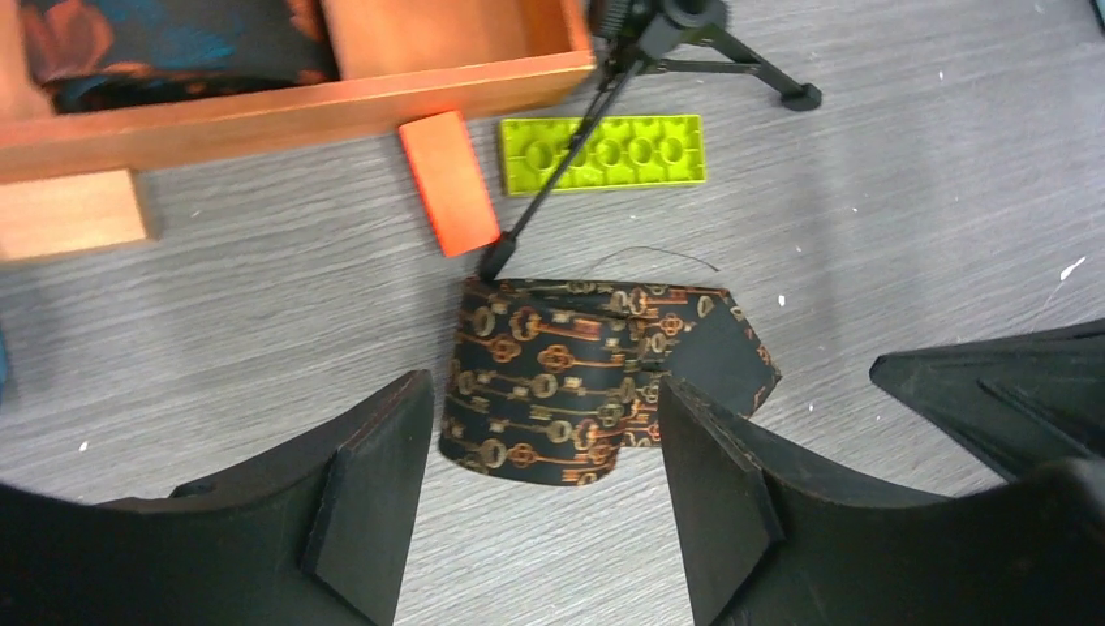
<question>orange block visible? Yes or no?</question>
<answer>Yes</answer>
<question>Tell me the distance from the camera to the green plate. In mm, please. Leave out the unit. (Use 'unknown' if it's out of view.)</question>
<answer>257</answer>
